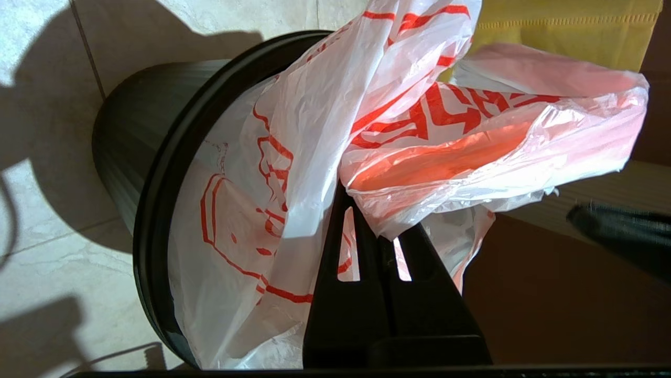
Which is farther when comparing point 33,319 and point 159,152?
point 33,319

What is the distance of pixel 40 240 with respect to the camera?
0.35m

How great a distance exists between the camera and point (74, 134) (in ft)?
1.15

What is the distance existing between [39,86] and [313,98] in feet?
1.16

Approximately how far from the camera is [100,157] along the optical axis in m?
0.33

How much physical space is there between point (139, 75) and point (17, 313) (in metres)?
0.28

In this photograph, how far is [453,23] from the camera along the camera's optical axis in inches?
4.26

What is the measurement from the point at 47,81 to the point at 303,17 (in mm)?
321

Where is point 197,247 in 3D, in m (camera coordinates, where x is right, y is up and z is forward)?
(-0.062, -0.025, 0.154)

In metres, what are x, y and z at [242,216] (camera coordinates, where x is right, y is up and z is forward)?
(-0.036, -0.009, 0.133)

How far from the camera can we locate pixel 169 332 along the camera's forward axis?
174 millimetres

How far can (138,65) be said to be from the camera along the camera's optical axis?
37.5cm

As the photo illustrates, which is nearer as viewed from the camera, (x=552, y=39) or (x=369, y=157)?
(x=369, y=157)

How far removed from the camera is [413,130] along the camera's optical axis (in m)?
0.11

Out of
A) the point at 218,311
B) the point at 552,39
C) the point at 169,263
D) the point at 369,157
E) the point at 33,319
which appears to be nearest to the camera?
the point at 369,157

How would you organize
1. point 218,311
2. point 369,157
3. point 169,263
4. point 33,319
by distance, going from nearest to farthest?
point 369,157 < point 218,311 < point 169,263 < point 33,319

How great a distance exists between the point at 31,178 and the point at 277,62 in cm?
31.5

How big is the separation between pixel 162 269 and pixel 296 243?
9.4cm

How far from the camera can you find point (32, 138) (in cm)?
32.8

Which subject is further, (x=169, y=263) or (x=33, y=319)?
(x=33, y=319)

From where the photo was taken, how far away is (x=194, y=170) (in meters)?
0.17

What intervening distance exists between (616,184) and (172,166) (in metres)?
0.63

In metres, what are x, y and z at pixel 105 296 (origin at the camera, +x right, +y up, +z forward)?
(-0.281, -0.127, 0.413)
